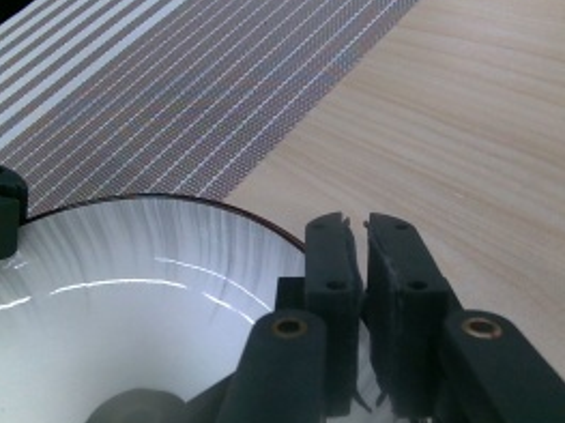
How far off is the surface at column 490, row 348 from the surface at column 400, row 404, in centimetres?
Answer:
2.2 centimetres
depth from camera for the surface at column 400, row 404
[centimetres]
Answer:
7.7 centimetres
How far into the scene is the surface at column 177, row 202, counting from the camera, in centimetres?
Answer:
15.8 centimetres
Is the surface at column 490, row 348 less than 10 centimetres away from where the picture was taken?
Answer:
yes
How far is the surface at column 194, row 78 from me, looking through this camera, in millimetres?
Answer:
264 millimetres
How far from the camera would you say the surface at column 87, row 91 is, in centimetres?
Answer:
28.9 centimetres
